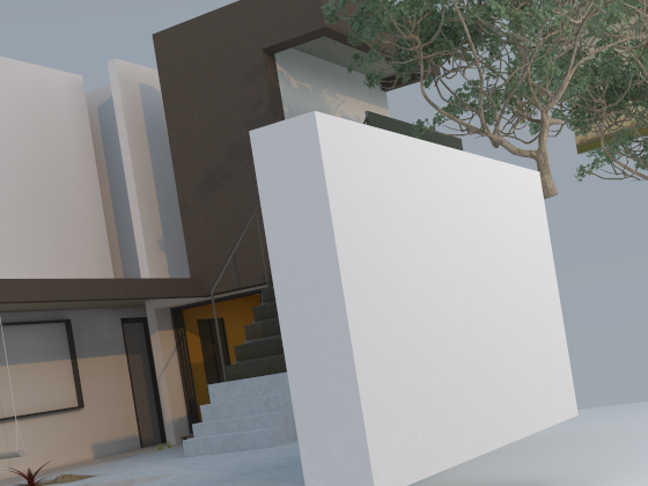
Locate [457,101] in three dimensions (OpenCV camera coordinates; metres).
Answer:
(1.74, -1.82, 13.55)

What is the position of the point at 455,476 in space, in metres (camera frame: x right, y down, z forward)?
(1.51, 2.68, 11.54)

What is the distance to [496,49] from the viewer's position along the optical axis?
1320cm

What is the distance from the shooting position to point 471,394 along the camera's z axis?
24.7ft

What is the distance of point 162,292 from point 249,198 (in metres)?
1.73

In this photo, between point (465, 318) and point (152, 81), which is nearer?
point (465, 318)

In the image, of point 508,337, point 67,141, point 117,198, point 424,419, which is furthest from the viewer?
point 117,198

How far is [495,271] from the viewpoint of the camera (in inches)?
331

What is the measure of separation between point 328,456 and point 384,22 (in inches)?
260

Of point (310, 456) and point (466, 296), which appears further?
point (466, 296)

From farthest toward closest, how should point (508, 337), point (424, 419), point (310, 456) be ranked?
point (508, 337) > point (424, 419) > point (310, 456)

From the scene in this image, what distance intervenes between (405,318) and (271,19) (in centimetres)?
793

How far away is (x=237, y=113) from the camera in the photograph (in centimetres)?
1409

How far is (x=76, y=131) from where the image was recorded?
51.8 feet

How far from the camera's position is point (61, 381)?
565 inches

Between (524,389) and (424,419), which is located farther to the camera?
(524,389)

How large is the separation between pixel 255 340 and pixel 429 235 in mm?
5100

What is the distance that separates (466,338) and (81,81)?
1024 centimetres

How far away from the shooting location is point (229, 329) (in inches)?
656

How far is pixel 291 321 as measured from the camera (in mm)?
6326

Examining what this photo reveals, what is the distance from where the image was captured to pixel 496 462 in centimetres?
1225

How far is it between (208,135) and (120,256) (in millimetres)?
3266

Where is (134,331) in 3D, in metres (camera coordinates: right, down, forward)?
(-2.96, 1.39, 15.98)
